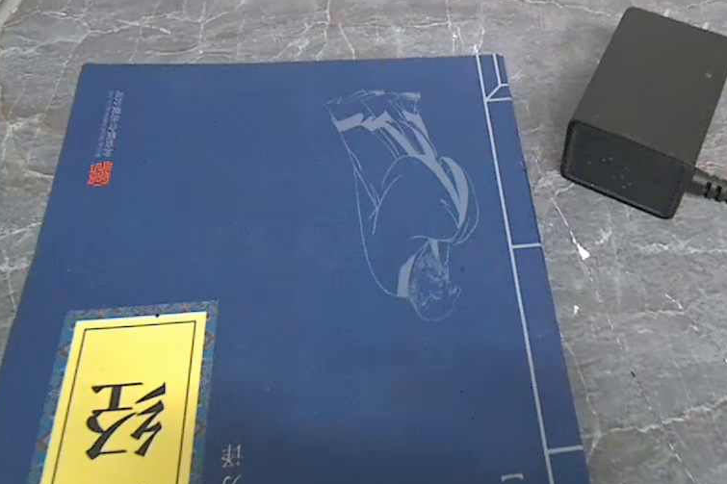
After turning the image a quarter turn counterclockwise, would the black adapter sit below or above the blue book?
above
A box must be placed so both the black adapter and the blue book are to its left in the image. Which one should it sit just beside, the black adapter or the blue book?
the black adapter
